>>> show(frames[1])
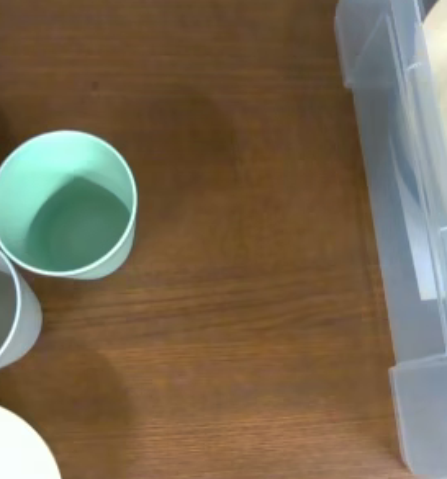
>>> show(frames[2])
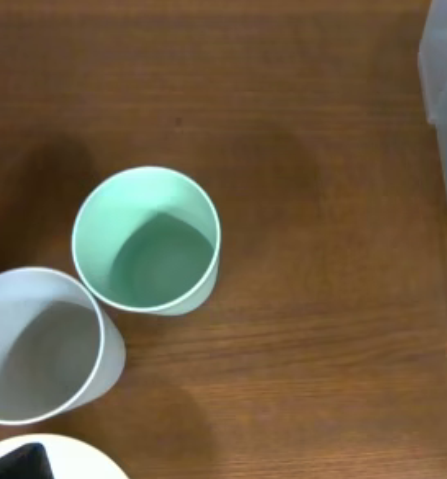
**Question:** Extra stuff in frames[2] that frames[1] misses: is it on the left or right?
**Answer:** left

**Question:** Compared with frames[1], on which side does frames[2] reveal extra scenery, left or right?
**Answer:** left

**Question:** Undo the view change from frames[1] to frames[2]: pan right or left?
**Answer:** right

